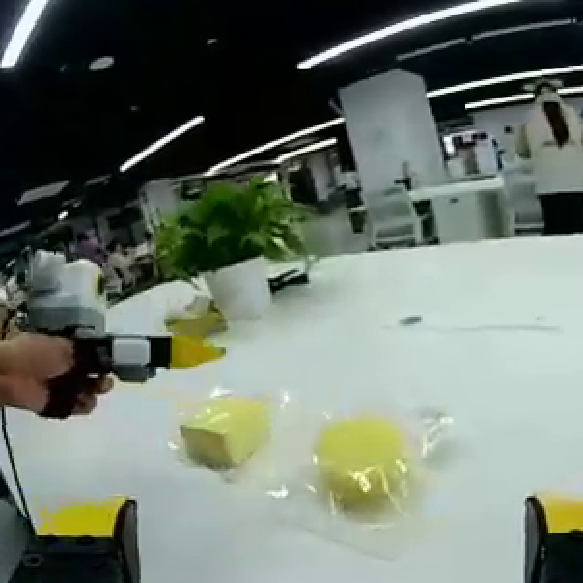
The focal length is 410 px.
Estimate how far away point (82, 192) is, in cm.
469.5
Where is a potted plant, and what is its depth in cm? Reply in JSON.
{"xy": [221, 240], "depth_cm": 84.8}
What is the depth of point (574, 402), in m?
0.343
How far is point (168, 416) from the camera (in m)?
0.552
